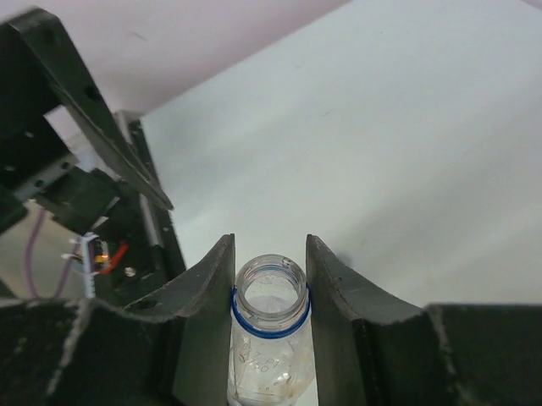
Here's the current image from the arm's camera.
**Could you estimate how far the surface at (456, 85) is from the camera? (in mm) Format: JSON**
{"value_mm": 518}

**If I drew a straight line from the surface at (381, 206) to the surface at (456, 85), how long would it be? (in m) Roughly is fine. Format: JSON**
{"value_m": 0.25}

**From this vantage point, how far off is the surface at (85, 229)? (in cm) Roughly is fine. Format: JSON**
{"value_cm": 45}

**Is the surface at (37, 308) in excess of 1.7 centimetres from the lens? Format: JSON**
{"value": true}

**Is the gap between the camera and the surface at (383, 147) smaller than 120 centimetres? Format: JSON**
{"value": true}

